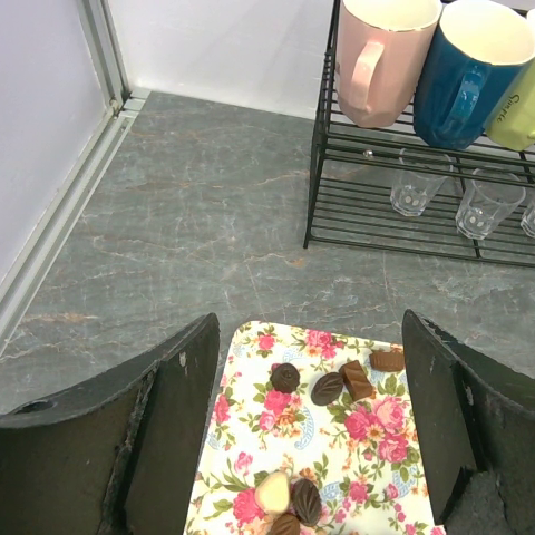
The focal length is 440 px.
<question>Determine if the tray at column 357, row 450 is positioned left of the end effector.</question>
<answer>no</answer>
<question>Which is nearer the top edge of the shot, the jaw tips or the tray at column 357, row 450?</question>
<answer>the jaw tips</answer>
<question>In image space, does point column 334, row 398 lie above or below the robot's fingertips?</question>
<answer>below</answer>
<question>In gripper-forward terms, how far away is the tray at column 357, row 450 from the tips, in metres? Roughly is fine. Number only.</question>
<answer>0.04</answer>
